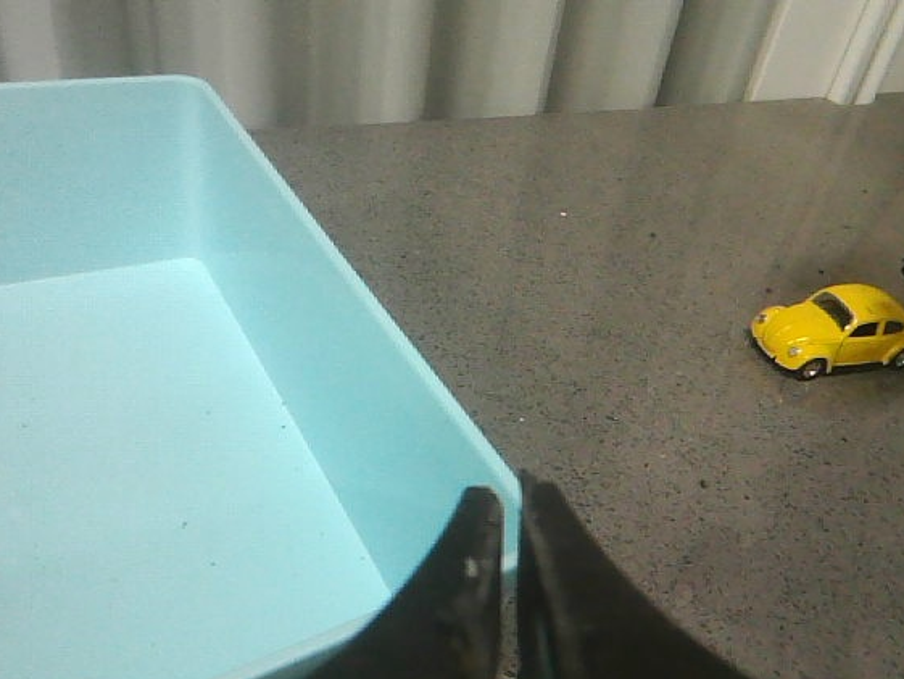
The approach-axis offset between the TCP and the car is 34 cm.
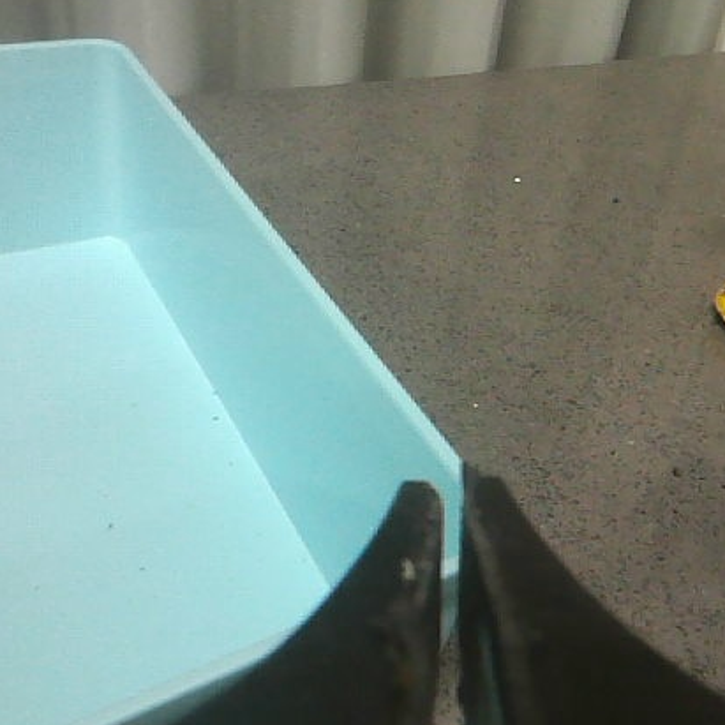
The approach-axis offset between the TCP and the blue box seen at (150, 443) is 20 cm.
